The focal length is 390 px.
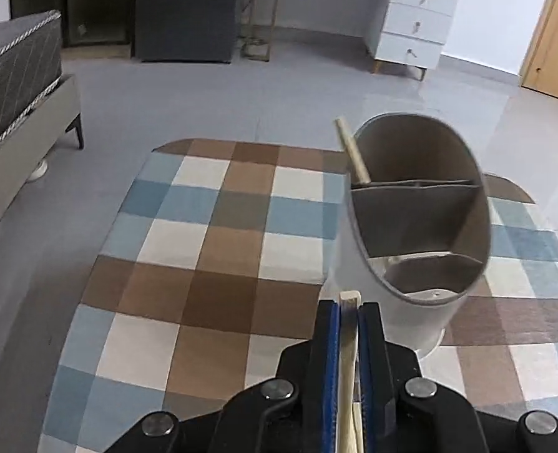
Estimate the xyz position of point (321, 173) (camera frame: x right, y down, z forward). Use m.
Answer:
(0.055, -0.070, 0.505)

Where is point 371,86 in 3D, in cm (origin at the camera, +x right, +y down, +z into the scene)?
(42.1, -66.2, 169.1)

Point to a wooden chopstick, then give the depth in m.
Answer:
(347,394), 0.120 m

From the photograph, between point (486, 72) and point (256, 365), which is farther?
point (486, 72)

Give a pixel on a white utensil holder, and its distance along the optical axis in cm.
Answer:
[409,232], 27.3 cm

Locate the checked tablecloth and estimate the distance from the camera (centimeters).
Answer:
[221, 245], 39.5 centimeters

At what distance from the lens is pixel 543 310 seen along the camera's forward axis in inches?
13.92

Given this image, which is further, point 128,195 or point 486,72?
point 486,72

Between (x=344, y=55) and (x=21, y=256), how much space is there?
6.038 ft

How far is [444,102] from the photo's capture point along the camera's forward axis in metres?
1.686

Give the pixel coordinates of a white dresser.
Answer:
(414, 21)

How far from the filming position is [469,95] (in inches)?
72.19

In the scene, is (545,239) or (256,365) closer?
(256,365)

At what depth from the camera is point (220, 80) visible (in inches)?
61.24

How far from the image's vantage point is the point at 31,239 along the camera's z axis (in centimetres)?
81.6

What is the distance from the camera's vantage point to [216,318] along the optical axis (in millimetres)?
331

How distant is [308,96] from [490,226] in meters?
1.377

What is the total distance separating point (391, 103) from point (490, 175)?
1124mm

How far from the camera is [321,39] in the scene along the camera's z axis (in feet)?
6.826

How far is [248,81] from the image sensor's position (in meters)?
1.572

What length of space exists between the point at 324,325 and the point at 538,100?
107.55 inches
